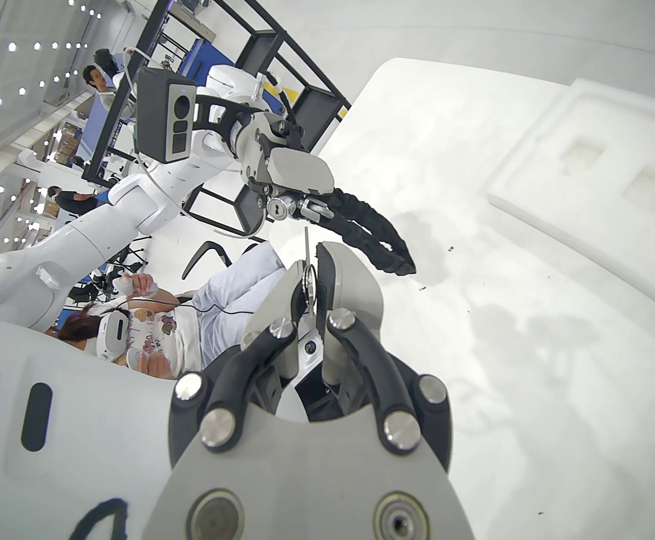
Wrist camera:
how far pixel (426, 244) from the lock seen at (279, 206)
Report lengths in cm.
33.6 cm
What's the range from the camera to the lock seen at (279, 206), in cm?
20.4 cm
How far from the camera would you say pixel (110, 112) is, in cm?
70.3 cm
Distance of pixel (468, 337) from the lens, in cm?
36.7 cm
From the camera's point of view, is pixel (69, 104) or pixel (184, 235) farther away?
pixel (69, 104)
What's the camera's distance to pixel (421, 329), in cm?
41.6 cm
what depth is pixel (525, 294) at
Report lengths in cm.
33.2 cm
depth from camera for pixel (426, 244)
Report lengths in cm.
44.7 cm
